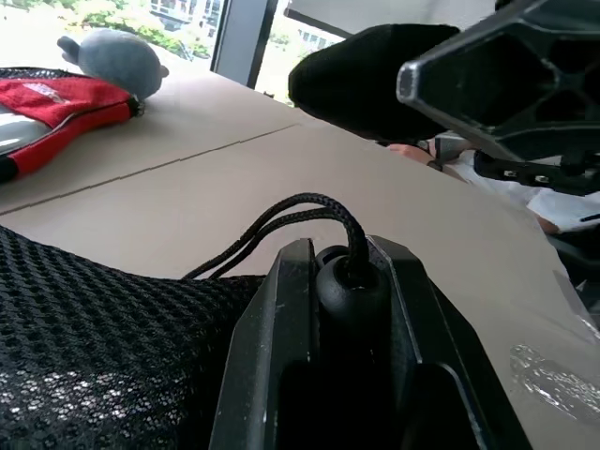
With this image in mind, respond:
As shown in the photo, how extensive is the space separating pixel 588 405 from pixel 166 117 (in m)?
0.43

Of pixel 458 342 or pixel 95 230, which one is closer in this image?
pixel 458 342

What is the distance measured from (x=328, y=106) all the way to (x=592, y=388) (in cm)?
24.8

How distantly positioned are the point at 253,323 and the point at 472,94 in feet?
0.20

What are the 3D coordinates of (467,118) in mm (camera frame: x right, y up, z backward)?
(34, 22, -74)

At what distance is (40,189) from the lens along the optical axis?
0.23 m

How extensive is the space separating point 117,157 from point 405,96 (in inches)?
10.90

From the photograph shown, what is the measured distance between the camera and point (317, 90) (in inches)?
3.88

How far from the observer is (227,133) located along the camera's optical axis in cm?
42.4

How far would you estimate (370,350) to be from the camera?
0.07 meters

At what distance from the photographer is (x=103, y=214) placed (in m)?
0.23

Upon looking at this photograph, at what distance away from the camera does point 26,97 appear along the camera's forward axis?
0.28 m

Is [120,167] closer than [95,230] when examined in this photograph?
No

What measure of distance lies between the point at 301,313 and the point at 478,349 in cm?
3.1

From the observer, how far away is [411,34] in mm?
85

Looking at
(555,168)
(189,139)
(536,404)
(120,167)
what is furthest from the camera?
(189,139)

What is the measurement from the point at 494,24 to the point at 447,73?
12 mm

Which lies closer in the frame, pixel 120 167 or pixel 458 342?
pixel 458 342

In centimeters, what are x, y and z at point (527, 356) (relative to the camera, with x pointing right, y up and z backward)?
(14.3, -8.3, -22.9)

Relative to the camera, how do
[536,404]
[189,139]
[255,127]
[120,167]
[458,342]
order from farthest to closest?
[255,127]
[189,139]
[120,167]
[536,404]
[458,342]

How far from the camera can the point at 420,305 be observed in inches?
2.58

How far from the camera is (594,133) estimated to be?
0.243 ft

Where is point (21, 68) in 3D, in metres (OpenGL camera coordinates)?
(-0.250, 0.140, -0.328)
